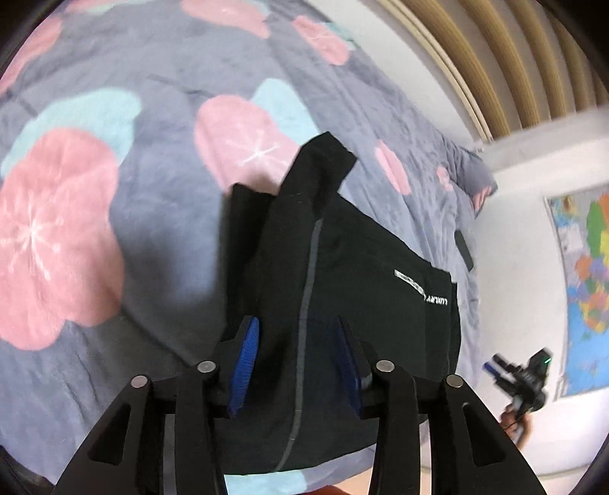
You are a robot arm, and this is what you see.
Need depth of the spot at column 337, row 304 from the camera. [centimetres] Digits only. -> 22.8
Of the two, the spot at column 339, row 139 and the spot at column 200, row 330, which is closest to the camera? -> spot at column 200, row 330
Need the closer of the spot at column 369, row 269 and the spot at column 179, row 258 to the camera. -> spot at column 179, row 258
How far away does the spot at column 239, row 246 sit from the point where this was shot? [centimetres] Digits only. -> 22.6
